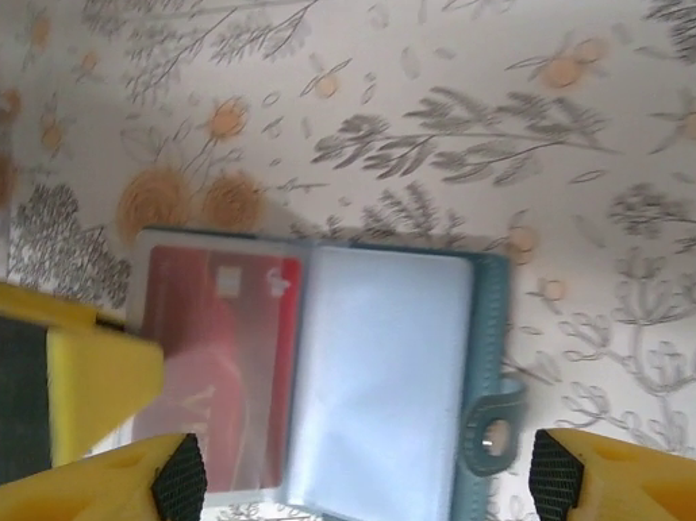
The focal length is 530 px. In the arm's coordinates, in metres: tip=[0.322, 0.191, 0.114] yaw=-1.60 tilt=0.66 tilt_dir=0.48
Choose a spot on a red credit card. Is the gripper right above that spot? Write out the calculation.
Red credit card: pixel (220, 309)
Going straight down, the gripper lands at: (458, 392)
Error right in the image ≈ -0.092 m
Error up in the image ≈ 0.029 m
Image right, in the arm's axes = (cos(yaw), sin(yaw)) = (cos(-1.60), sin(-1.60)) = (-0.029, -1.000)
Image up, in the arm's axes = (-sin(yaw), cos(yaw)) = (1.000, -0.029)
Move = error right × image right + error up × image up = -0.092 × (-0.029, -1.000) + 0.029 × (1.000, -0.029) = (0.032, 0.091) m
Target = tip + move = (0.322, 0.191) + (0.032, 0.091) = (0.354, 0.282) m
Length of the move = √(0.032² + 0.091²) = 0.096 m
Lined up (within 0.02 m)? 0.096 ≥ 0.02, so no
